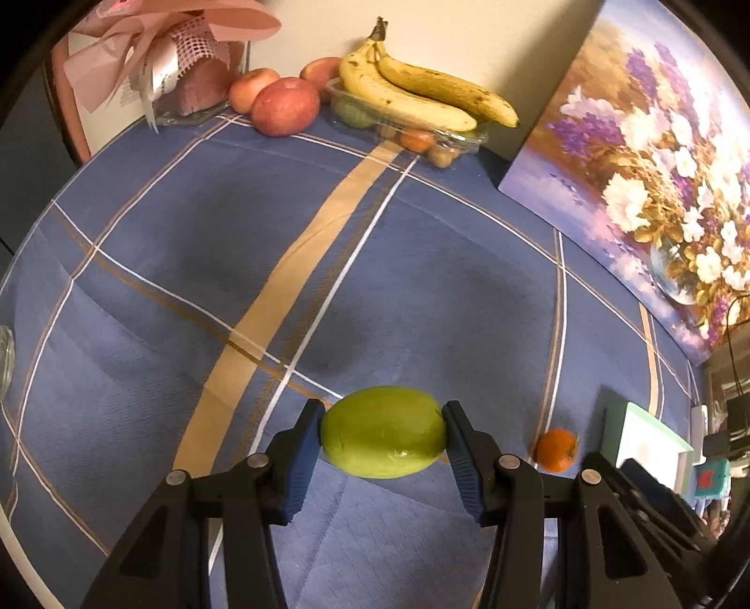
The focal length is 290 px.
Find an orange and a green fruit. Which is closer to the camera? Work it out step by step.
Orange: pixel (556, 447), depth ≈ 17.0 cm
Green fruit: pixel (378, 432), depth ≈ 9.3 cm
Comparison: 9.3 < 17.0
Closer to the camera: green fruit
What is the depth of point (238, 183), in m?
0.215
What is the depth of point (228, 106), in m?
0.256
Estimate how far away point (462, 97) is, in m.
0.225
